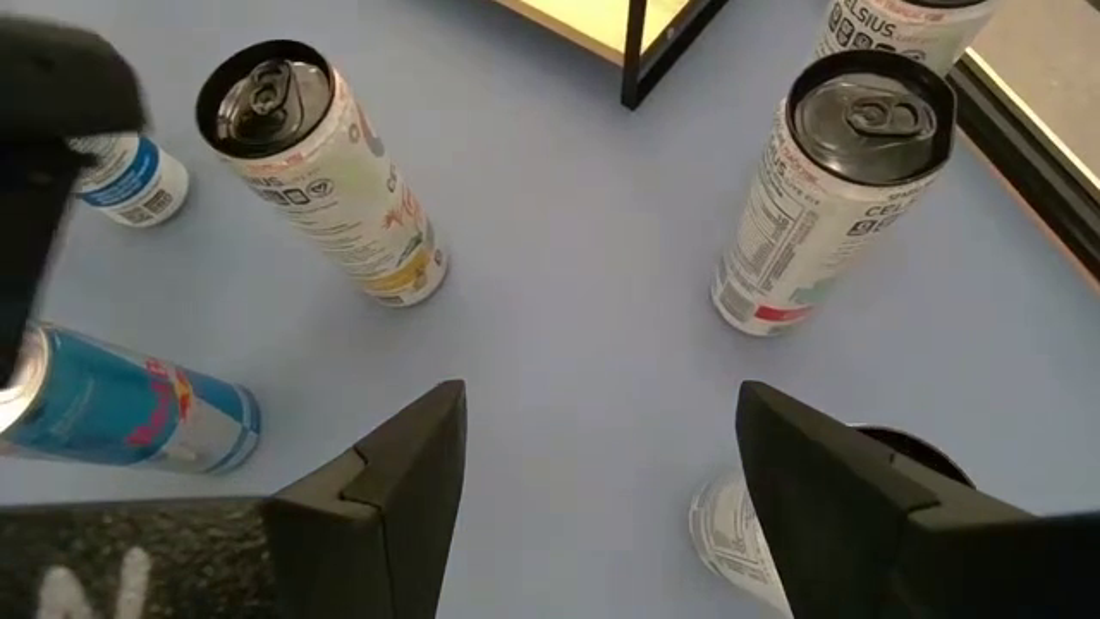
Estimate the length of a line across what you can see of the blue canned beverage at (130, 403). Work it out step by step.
Physical size ≈ 4.9 cm
Endpoints: (124, 464), (135, 353)
Apparent size = sqrt((135 - 124)^2 + (464 - 353)^2) = 112 px
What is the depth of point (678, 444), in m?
0.30
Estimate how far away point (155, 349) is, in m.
0.35
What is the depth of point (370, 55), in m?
0.41
